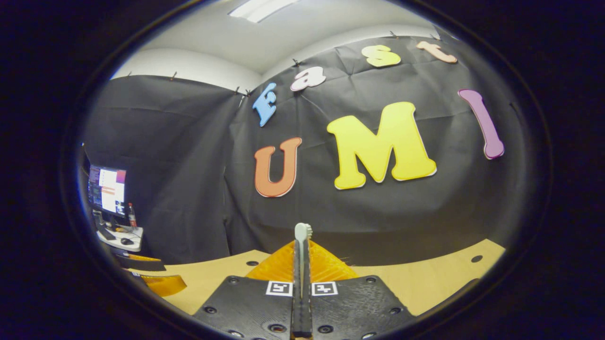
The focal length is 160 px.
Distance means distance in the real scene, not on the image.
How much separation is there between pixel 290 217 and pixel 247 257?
1.085 feet

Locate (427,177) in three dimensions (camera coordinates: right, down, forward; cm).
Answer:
(36.5, 1.0, 33.8)

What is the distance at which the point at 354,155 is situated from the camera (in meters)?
0.507

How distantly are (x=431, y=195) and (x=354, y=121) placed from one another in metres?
0.406

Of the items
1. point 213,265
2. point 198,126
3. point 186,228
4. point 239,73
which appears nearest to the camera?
point 213,265

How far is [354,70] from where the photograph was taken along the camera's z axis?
571 mm

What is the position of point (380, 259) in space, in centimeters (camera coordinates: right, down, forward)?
(25.0, 31.7, 37.3)

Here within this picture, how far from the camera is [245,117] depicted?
106.8cm

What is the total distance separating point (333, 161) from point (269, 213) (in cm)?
39.7

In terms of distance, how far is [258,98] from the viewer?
3.382 feet

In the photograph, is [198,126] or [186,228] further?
[198,126]

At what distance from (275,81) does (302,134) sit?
686mm

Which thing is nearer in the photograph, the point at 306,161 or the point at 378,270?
the point at 378,270

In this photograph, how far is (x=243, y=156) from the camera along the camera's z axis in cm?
93.1

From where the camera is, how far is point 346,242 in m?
0.446

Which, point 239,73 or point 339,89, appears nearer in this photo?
point 339,89

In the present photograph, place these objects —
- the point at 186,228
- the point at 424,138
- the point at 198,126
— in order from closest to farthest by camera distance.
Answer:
the point at 424,138 → the point at 186,228 → the point at 198,126

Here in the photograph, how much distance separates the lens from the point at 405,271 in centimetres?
29.9

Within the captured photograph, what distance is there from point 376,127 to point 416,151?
6.88 inches

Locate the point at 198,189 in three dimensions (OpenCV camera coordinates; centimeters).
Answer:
(-69.6, 11.3, 81.8)

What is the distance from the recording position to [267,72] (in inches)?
72.41

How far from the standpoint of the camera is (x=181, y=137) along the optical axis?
78.6cm

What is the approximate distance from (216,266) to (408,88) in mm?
1207
